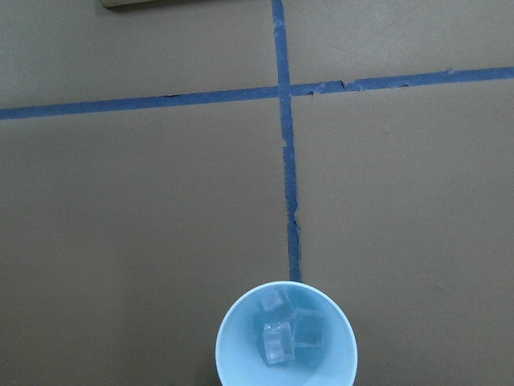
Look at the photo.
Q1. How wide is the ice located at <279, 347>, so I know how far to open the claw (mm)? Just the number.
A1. 22

